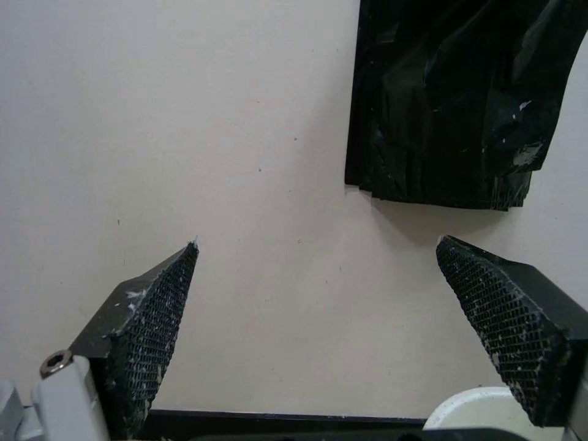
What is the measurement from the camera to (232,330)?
575 mm

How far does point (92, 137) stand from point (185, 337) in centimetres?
31.7

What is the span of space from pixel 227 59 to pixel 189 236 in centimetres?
23.9

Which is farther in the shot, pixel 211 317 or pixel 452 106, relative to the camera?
pixel 211 317

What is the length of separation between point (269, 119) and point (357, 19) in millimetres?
181

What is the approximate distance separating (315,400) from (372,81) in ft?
1.520

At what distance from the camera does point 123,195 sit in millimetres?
531

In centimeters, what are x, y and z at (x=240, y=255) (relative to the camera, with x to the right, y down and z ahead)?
(-9.6, 4.4, 54.6)

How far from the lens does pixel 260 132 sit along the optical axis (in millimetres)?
505

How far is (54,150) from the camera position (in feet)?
1.705

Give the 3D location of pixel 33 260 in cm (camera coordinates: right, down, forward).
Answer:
(-49.2, 5.3, 56.0)

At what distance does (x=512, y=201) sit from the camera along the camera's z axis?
0.472 metres

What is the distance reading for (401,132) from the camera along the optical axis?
450mm

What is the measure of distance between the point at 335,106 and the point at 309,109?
0.146ft

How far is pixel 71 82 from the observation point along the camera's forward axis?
49.8 centimetres

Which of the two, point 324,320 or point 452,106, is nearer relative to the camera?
point 452,106

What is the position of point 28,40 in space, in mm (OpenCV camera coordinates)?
(-437, -226, 489)

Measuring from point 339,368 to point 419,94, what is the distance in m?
0.398

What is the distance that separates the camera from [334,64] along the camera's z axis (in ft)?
1.581

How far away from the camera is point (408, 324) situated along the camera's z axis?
0.566 m
